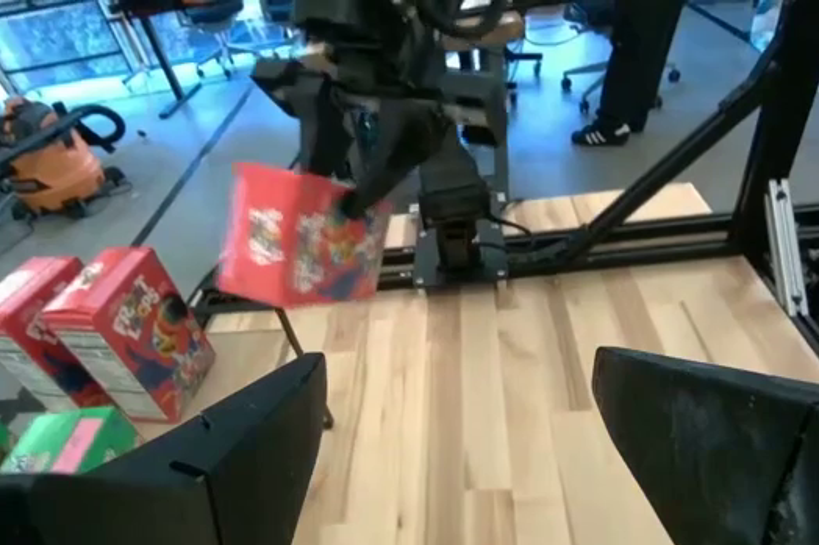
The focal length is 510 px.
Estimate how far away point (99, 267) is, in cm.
34.9
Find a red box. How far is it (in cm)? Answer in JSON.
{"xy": [119, 319], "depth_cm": 33.4}
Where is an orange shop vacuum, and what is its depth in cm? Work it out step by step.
Position in the image: (42, 166)
Endpoints: (27, 217), (39, 102)
Apparent span = √((39 − 27)² + (217 − 102)²) = 116 px
Actual span ≈ 70.7 cm
Distance = focal length × actual span ÷ apparent span = 510 × 70.7 ÷ 116 = 310.8 cm
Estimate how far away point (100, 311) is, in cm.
31.9
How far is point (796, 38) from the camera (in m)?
0.49
